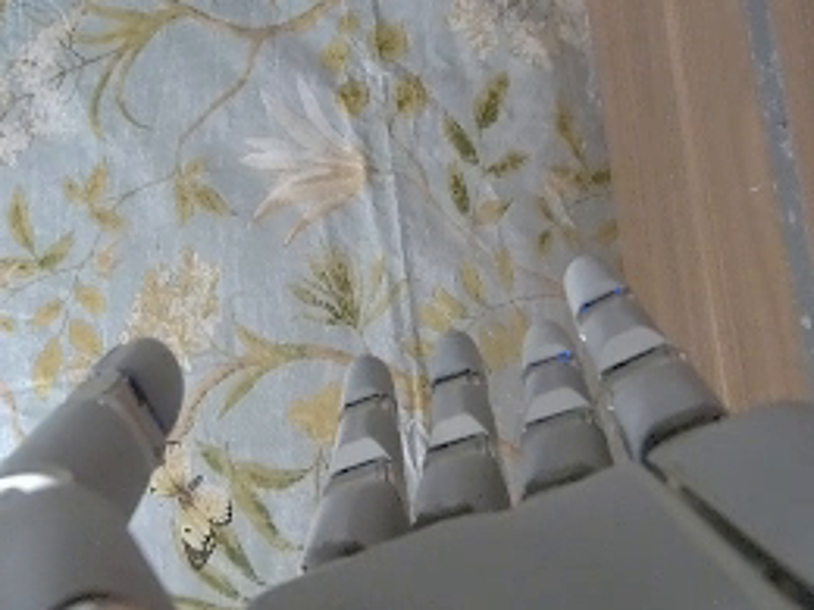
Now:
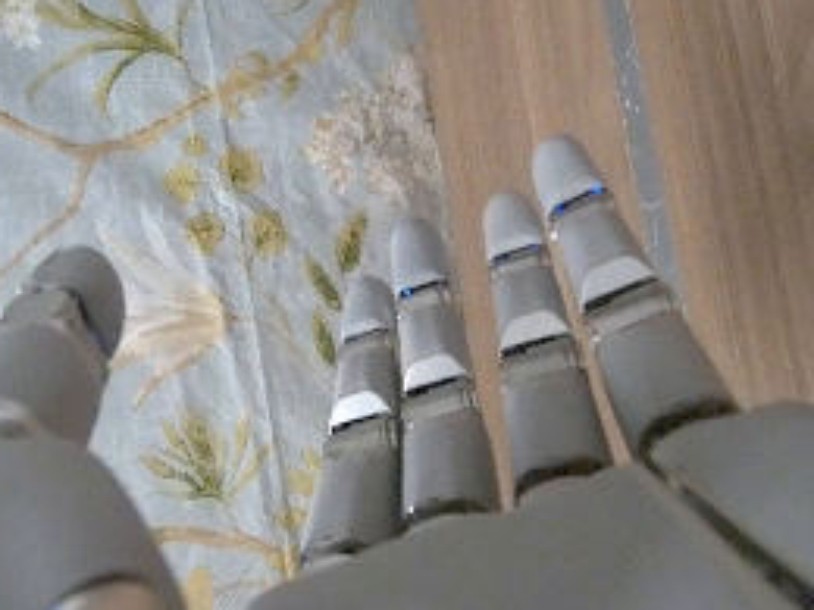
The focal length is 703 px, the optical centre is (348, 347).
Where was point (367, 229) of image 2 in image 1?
[507, 90]
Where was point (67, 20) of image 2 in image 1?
out of view
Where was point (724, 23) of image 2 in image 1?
out of view
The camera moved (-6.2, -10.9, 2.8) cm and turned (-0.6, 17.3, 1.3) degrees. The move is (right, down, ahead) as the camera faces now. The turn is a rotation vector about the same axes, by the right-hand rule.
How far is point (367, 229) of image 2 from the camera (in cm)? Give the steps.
Same point in image 1: (507, 90)
Lens distortion: small, but non-square pixels can throw off triangulation
Estimated depth ≈ 52.6 cm
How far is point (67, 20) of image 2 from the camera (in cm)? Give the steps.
Same point in image 1: out of view, so can't triangulate
Estimated depth ≈ 51.5 cm
